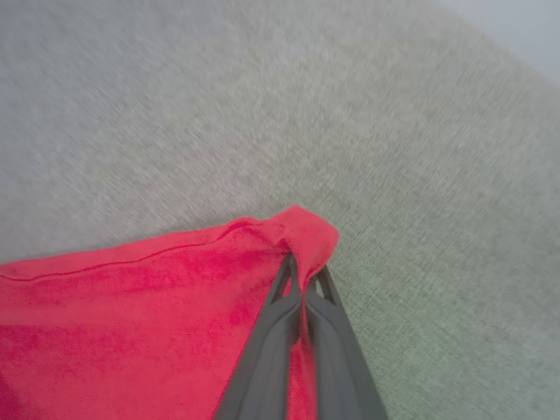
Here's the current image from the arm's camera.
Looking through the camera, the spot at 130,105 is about 6.5 inches away.
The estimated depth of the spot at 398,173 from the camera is 5.7 inches.
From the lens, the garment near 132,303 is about 5.4 inches away.
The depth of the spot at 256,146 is 6.0 inches.
